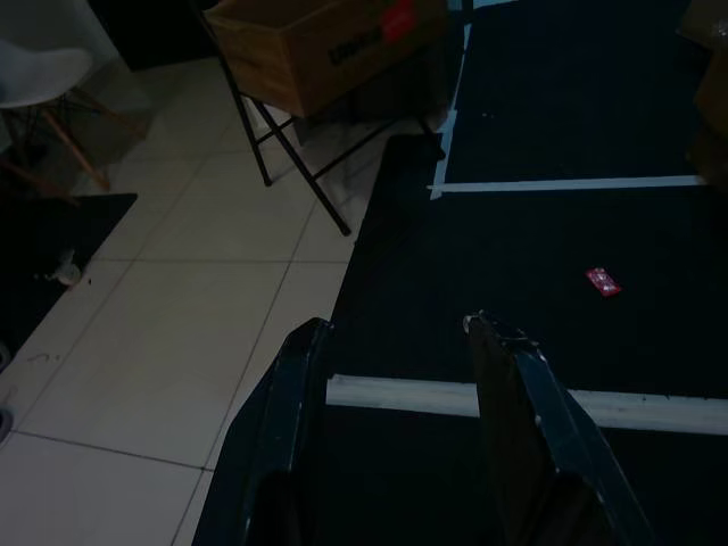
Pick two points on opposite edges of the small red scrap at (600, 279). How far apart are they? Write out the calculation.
Actual size: about 6.7 cm
Edges: (592, 270), (615, 295)
Apparent size = sqrt((615 - 592)^2 + (295 - 270)^2) = 34 px
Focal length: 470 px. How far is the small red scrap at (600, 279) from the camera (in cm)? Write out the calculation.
Depth = focal length * actual size / apparent size = 470 * 6.7 / 34 = 92.6 cm
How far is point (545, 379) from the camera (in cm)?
7.7
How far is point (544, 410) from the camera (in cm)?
7.1
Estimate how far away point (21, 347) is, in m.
1.262
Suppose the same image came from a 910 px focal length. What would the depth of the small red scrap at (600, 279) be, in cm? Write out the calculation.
Depth = focal length * actual size / apparent size = 910 * 6.7 / 34 = 179.3 cm
